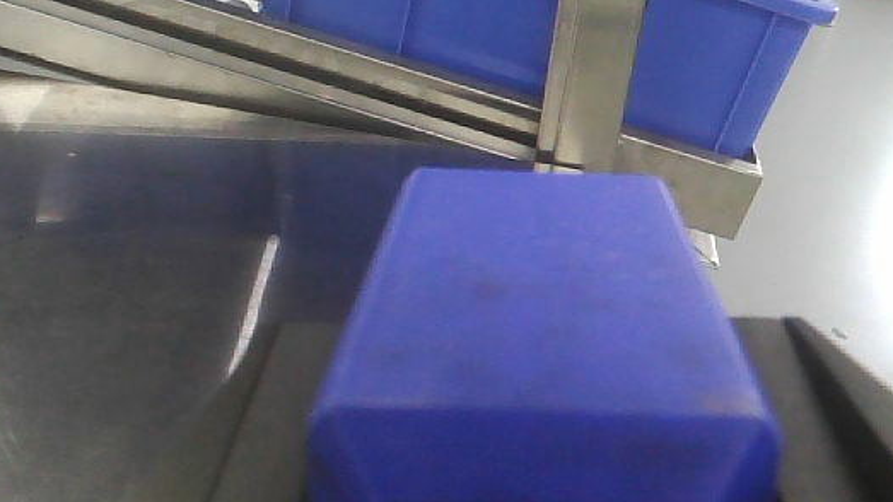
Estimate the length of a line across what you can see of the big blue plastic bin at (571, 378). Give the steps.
Real span ≈ 3.8 cm
Edge pixels: (326, 378), (753, 378)
Span in the image = 753 - 326 = 427 px
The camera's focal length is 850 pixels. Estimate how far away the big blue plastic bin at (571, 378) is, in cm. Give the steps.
Depth = focal length × real span / span in the image = 850 × 3.8 / 427 = 7.6 cm
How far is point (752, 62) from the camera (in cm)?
69.7
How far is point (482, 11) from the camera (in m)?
0.708
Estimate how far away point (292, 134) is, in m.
0.661
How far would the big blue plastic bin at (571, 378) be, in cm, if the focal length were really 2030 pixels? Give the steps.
Depth = focal length × real span / span in the image = 2030 × 3.8 / 427 = 18.1 cm
